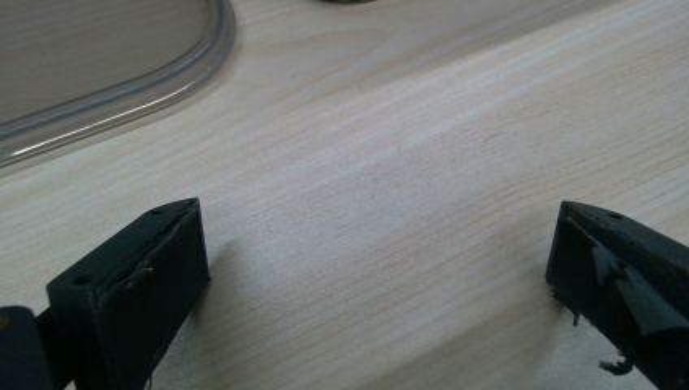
From the brown tray at <122, 101> to pixel <242, 280> it is 0.08 m.
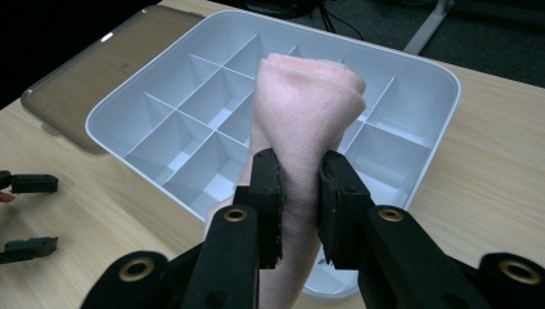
From pixel <487, 179> to the rolled pink cloth at <302, 110> it is 0.29 m.
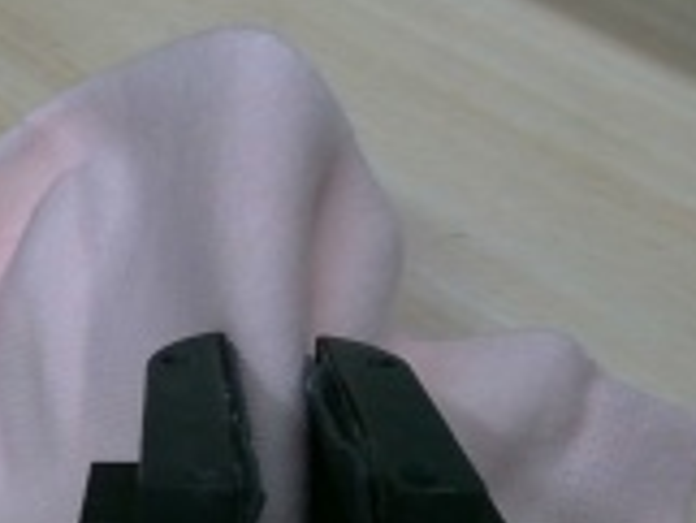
From pixel <538, 382> to pixel <529, 105> it is 0.07 m.
